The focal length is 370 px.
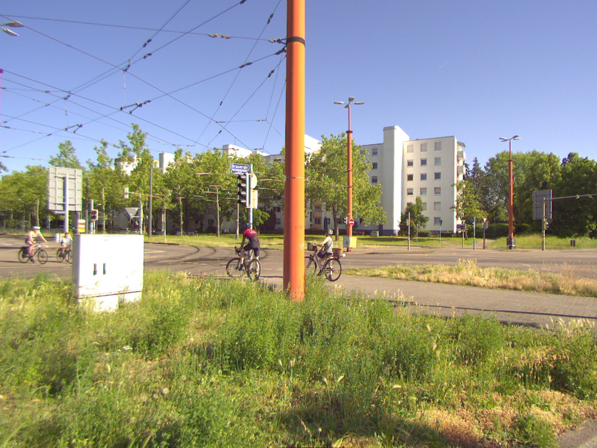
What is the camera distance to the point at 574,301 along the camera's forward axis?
25.7 feet

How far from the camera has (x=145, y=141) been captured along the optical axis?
47.7m

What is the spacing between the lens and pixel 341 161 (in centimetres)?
5390

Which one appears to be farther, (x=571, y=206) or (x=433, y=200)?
(x=433, y=200)

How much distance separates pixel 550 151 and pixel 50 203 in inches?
3348

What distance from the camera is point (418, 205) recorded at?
198 ft

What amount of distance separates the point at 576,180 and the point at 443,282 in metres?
59.5

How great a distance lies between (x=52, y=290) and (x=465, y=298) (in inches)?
321

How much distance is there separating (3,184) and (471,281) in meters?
84.4

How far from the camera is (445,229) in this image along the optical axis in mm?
63766

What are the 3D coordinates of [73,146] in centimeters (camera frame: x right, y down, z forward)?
(-3446, -1136, 5806)

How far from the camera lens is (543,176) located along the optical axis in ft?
233

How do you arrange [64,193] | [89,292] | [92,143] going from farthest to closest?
1. [92,143]
2. [64,193]
3. [89,292]

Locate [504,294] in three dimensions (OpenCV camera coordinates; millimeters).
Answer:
(5016, 1636, 8725)

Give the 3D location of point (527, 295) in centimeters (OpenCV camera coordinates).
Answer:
(547, 163, 854)

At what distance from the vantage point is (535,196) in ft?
134

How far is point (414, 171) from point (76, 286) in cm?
7133

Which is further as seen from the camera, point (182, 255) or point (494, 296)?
point (182, 255)

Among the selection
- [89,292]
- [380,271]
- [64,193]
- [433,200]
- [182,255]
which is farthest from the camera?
[433,200]

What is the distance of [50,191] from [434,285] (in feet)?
101

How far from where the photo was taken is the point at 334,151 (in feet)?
187

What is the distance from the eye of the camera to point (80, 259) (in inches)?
261

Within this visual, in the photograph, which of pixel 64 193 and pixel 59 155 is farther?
pixel 59 155
